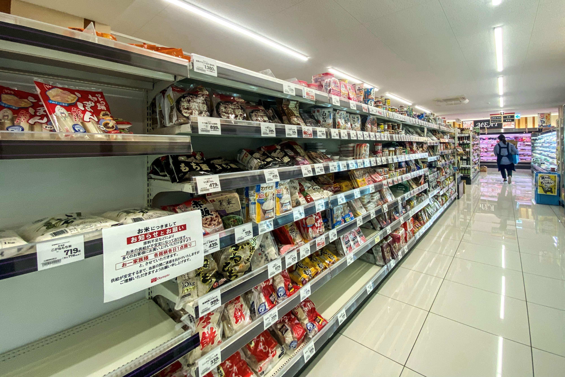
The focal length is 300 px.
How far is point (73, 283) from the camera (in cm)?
95.1
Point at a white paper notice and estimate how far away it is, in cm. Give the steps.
Position in the image: (151, 252)
Edge pixels: (104, 274), (200, 230)
Apparent size = √((200 - 104)² + (274 - 230)²) = 106 px
Actual size ≈ 29.1 cm
Distance from the camera = focal length × actual size / apparent size = 300 × 29.1 / 106 = 82.4 cm
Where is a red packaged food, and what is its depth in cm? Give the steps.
Position in the image: (76, 109)
Edge pixels: (38, 92), (119, 131)
Apparent size = √((119 - 38)² + (131 - 92)²) = 90 px
Actual size ≈ 23.9 cm
Distance from the camera = focal length × actual size / apparent size = 300 × 23.9 / 90 = 79.7 cm
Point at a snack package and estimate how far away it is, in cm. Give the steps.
Position in the image: (63, 226)
Edge pixels: (18, 232), (117, 222)
Apparent size = √((117 - 18)² + (232 - 222)²) = 100 px
Actual size ≈ 25.4 cm
Distance from the camera = focal length × actual size / apparent size = 300 × 25.4 / 100 = 76.2 cm
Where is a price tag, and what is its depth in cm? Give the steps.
Position in the image: (60, 252)
Edge pixels: (37, 258), (83, 244)
Apparent size = √((83 - 37)² + (258 - 244)²) = 48 px
Actual size ≈ 11.0 cm
Distance from the camera = focal length × actual size / apparent size = 300 × 11.0 / 48 = 68.8 cm
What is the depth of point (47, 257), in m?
0.656
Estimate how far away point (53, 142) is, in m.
0.662
